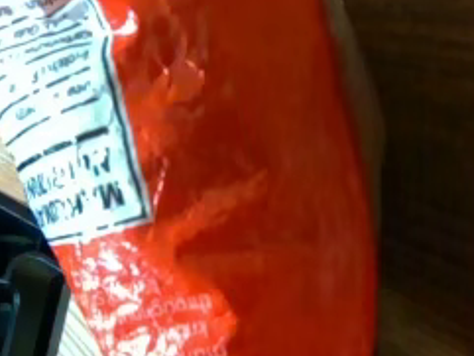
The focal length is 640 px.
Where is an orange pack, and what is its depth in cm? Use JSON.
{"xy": [150, 44], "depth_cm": 7.0}
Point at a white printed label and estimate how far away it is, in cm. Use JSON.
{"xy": [36, 38], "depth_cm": 7.3}
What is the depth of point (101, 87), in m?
0.071
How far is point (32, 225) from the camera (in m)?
0.144
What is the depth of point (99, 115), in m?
0.071
